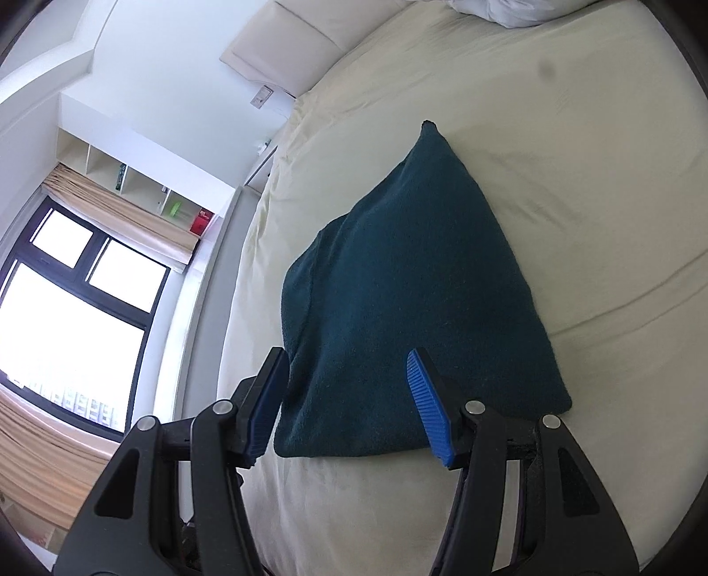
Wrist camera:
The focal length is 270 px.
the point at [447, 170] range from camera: 22.6cm
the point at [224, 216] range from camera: 160.6cm
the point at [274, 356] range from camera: 10.6cm
